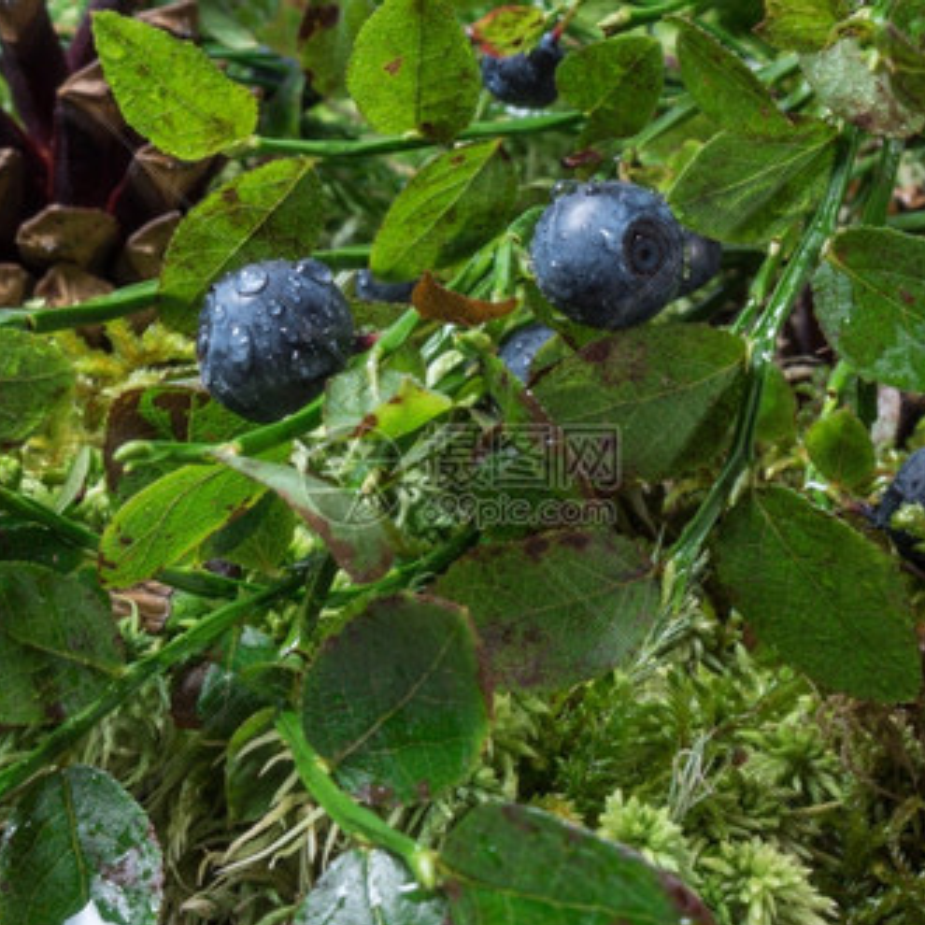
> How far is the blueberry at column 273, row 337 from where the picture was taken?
10.5cm
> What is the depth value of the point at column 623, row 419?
10.8cm
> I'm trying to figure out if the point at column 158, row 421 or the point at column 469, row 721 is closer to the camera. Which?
the point at column 469, row 721
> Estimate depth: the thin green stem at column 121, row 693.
10.8cm
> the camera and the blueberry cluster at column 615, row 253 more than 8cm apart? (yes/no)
yes
